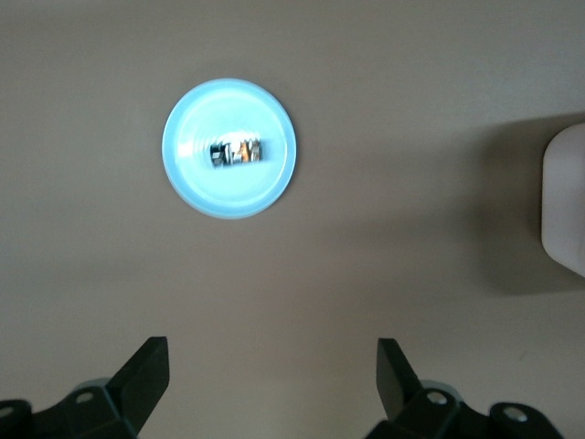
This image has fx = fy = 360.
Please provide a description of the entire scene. A round, light blue plate rests on a plain greyish-beige surface, with a small, shiny, dark and metallic-looking item lying on it. Two black gripper fingers extend into view from the lower corners. At the right edge, a pale object with rounded corners is partly visible and casts a shadow on the surface.
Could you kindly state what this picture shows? The picture shows a view from above of a light blue plate holding a small shiny item, with two black gripper fingers at the bottom and part of a pale, rounded object at the right.
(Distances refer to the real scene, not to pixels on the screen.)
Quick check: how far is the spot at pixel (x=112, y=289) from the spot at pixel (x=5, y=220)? approximately 19.0 cm
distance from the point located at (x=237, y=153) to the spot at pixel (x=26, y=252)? approximately 37.3 cm
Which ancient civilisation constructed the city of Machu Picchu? Machu Picchu was constructed by the Inca civilisation.
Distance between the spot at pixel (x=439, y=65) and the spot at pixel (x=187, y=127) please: approximately 35.3 cm
